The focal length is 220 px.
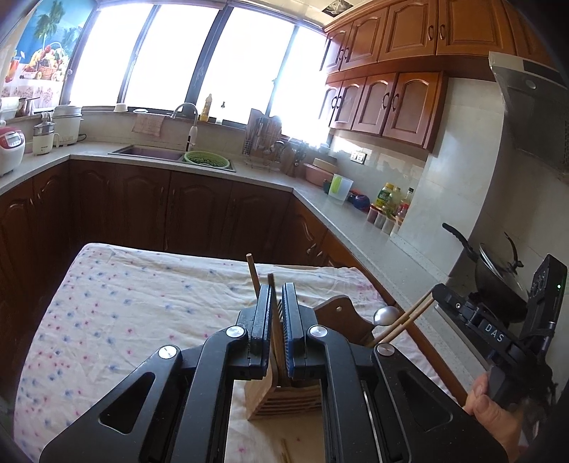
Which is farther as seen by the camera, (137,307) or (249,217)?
(249,217)

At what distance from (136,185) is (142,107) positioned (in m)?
0.924

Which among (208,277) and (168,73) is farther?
(168,73)

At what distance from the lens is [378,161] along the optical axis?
134.5 centimetres

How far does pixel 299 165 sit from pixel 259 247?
730 millimetres

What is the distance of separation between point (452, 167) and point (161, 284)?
1.037 meters

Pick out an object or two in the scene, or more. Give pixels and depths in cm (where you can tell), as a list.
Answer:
- wooden slatted utensil holder (284, 402): 18.2 cm
- floral cloth (125, 302): 31.0 cm
- metal spoon (386, 315): 24.1 cm
- lidded wok (498, 270)

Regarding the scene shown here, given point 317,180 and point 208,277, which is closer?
point 208,277

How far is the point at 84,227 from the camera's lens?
101.7cm

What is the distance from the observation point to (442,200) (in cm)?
68.4

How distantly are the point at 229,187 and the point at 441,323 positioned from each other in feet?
3.759

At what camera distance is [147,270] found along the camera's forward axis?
39.9 cm

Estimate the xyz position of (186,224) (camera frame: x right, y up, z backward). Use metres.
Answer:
(-0.515, 0.053, -1.221)

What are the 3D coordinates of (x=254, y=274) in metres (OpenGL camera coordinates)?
(-0.014, -0.029, -0.158)

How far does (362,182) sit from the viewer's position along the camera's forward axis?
148.2 centimetres

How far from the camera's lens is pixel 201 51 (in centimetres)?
127.4

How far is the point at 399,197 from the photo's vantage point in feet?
3.629

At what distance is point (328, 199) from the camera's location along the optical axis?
1.279 metres
